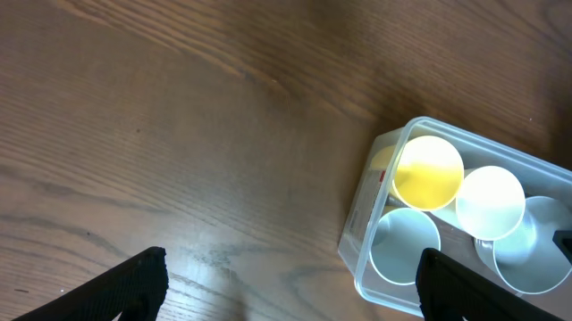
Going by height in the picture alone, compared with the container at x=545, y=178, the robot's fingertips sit lower.
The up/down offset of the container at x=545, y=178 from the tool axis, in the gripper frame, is 88 mm down.
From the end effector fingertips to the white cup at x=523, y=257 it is 429 mm.
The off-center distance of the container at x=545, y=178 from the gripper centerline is 293 mm right.
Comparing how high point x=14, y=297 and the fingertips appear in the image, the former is lower.
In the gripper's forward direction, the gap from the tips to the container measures 215 mm.
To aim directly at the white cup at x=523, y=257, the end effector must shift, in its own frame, down.
